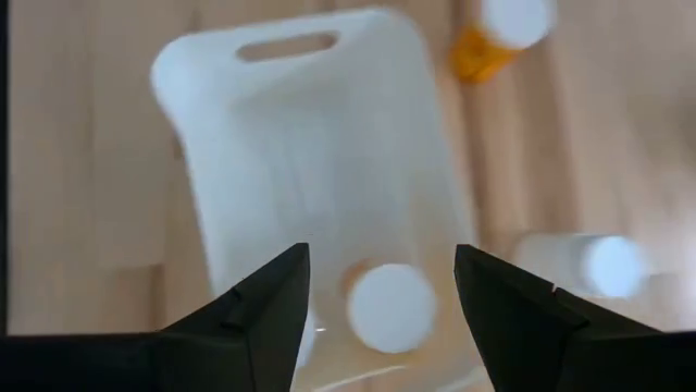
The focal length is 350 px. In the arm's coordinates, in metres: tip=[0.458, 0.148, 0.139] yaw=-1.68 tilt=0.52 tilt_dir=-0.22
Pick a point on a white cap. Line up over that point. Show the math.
White cap: pixel (393, 304)
Going straight down, the gripper lands at: (355, 254)
Offset right in the picture: about 0.013 m
Offset up in the picture: about -0.024 m
Picture right, in the arm's axes = (cos(yaw), sin(yaw)) = (cos(-1.68), sin(-1.68)) = (-0.109, -0.994)
Picture up, in the arm's axes = (-sin(yaw), cos(yaw)) = (0.994, -0.109)
Move = offset right * picture right + offset up * picture up = 0.013 * (-0.109, -0.994) + (-0.024) * (0.994, -0.109) = (-0.025, -0.010) m
New position = tip + move = (0.458, 0.148) + (-0.025, -0.010) = (0.433, 0.138) m
Distance to move = sqrt((-0.025)^2 + (-0.010)^2) = 0.027 m
Lined up to begin with (within 0.02 m)? 0.027 >= 0.02, so no
